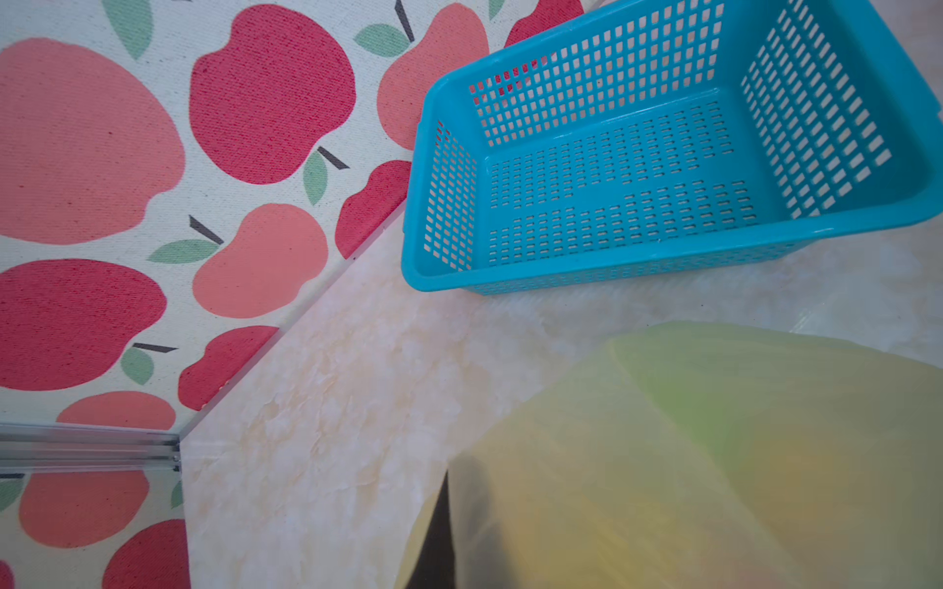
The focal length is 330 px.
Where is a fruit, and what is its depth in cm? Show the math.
Location: (90, 140)
Edge pixels: (92, 51), (92, 240)
Size in pixels = 240 - 51 = 189 px
Real size ≈ 17.1 cm
Distance = focal length × real size / size in pixels = 330 × 17.1 / 189 = 29.9 cm
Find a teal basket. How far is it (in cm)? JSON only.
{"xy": [689, 133], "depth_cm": 34.9}
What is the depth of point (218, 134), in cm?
35.9
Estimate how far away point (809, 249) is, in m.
0.27
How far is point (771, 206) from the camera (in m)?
0.29
